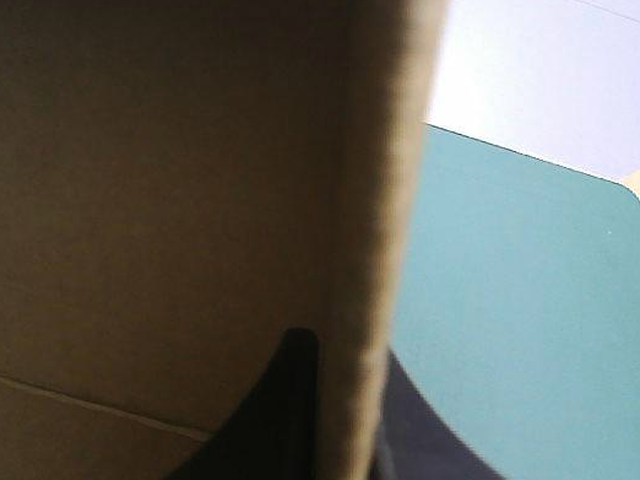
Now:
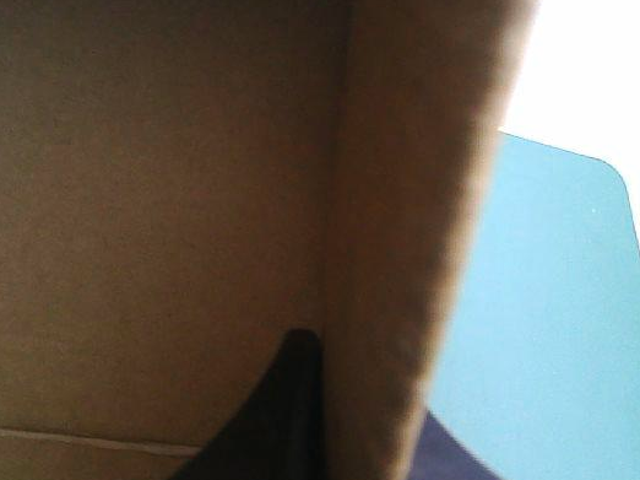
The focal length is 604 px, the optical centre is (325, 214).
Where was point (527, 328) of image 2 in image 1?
[537, 340]
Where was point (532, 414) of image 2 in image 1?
[539, 422]
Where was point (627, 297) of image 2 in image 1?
[638, 316]
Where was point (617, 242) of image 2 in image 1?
[630, 262]
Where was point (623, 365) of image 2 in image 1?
[632, 380]
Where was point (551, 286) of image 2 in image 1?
[562, 302]
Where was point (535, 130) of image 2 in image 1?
[552, 153]
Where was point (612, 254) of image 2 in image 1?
[625, 274]
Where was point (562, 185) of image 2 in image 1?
[577, 206]
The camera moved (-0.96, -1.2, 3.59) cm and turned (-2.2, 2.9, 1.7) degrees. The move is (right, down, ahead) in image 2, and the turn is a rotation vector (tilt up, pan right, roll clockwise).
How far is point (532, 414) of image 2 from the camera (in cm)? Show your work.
In image 1: (539, 422)
Lens distortion: small
With the camera's turn undone = (539, 422) rotated by (2.2, -2.9, -1.7) degrees = (508, 387)
Parallax in y = 387 - 414 = -27 px
Pixels from centre = 387 - 214 = 173 px
Depth = (focal length * move down - pixels from centre * move ahead) / parallax = (604 * (-1.2) - 173 * 3.59) / (-27) = (-724.8 - 621.07) / (-27) = -1345.87 / (-27) = 49.8 cm
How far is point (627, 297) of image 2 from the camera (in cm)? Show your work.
In image 1: (638, 316)
Lens distortion: small
With the camera's turn undone = (638, 316) rotated by (2.2, -2.9, -1.7) degrees = (601, 282)
Parallax in x = 601 - 627 = -26 px
Pixels from centre = 601 - 325 = 276 px
Depth = (focal length * move right - pixels from centre * move ahead) / parallax = (604 * (-0.96) - 276 * 3.59) / (-26) = (-579.84 - 990.84) / (-26) = -1570.68 / (-26) = 60.4 cm
